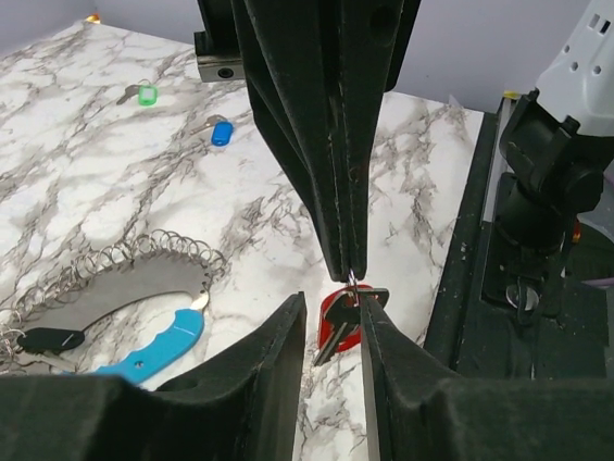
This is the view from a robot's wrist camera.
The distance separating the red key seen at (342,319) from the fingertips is 0.013 m.
